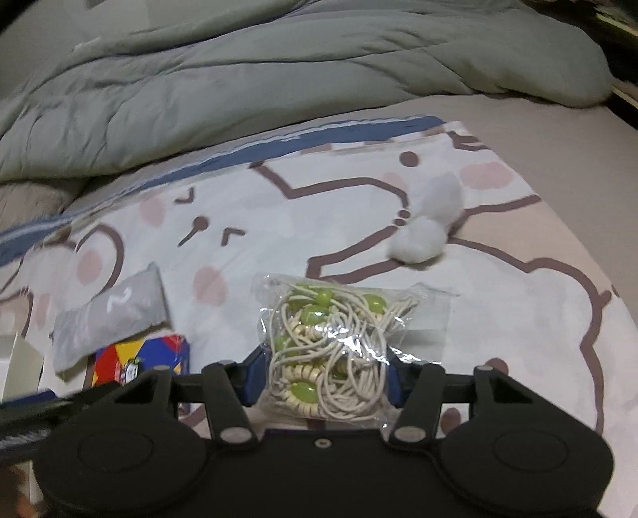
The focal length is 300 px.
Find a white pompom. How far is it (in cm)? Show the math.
Pixel: (422, 240)
Edges: (408, 263), (427, 218)
Span in pixels = sqrt((427 - 408)^2 + (263 - 218)^2) = 49 px
Physical span ≈ 3.8 cm
Distance = focal length * physical span / span in pixels = 300 * 3.8 / 49 = 23.3 cm
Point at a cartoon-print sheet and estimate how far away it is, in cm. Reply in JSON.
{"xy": [537, 312], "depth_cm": 18.8}
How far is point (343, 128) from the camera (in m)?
0.382
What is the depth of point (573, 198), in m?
0.279
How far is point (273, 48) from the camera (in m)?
0.406
